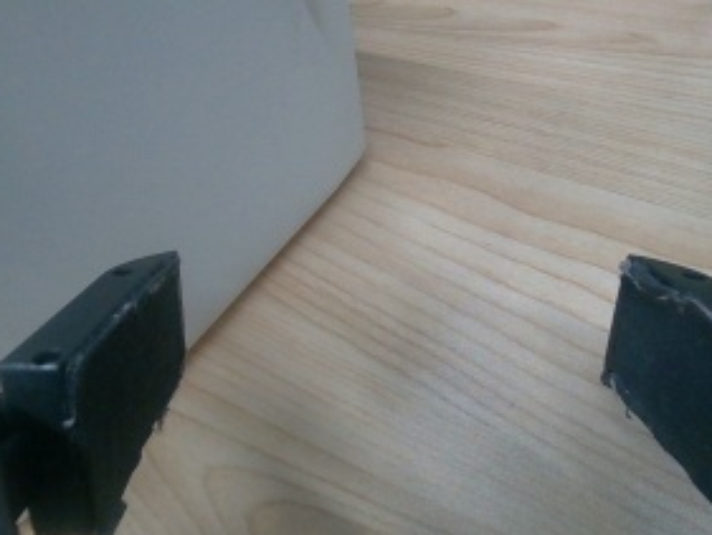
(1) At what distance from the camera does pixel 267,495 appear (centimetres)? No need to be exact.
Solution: Pixel 267,495 sits about 12 centimeters away.
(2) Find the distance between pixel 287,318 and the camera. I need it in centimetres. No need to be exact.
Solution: Around 15 centimeters.
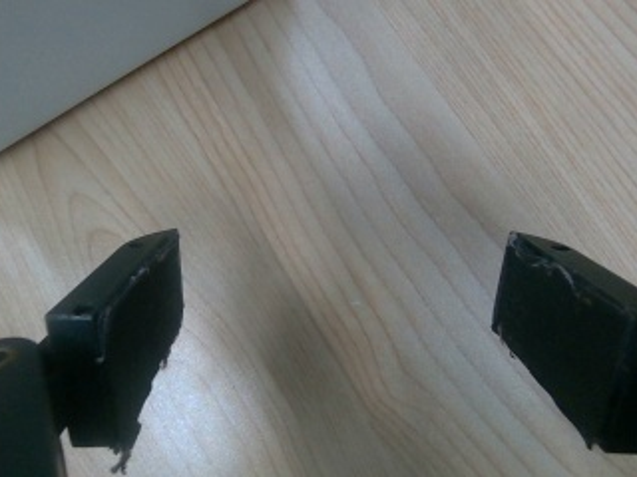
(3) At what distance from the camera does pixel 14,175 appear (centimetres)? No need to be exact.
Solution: Pixel 14,175 sits about 14 centimeters away.
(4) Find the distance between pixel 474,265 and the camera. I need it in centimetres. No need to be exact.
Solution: Around 15 centimeters.
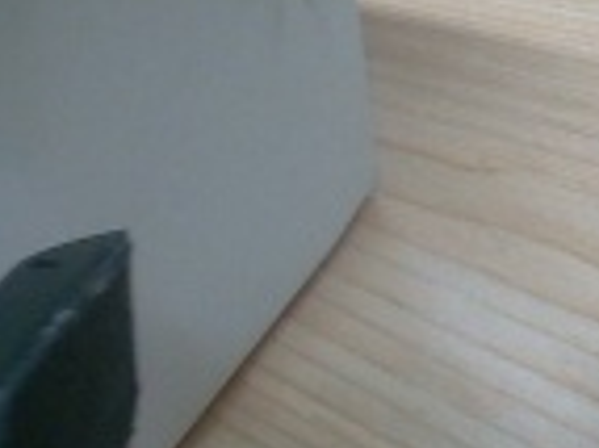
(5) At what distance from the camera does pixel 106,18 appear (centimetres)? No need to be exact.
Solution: Pixel 106,18 sits about 12 centimeters away.
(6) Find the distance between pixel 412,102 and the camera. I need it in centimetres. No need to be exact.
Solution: Around 22 centimeters.
